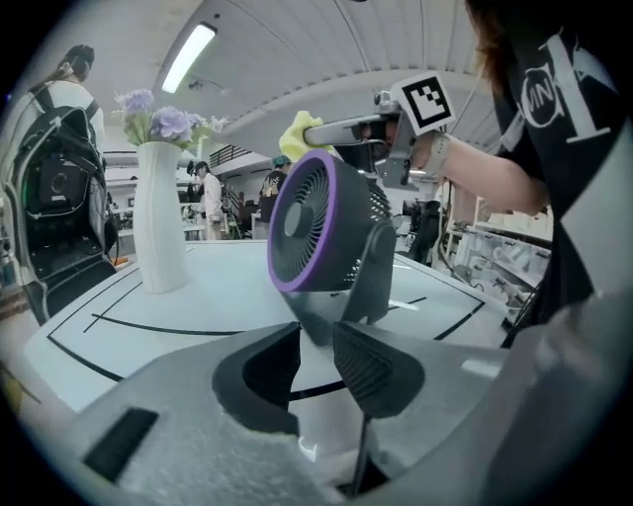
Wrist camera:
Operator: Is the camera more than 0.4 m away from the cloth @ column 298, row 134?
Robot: No.
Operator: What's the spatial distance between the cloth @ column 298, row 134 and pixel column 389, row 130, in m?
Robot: 0.120
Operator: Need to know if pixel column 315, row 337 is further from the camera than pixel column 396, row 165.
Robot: No.
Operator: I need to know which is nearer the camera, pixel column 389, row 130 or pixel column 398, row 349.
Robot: pixel column 398, row 349
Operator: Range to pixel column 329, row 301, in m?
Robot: 0.209
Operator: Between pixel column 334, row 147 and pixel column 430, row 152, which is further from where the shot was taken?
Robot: pixel column 334, row 147
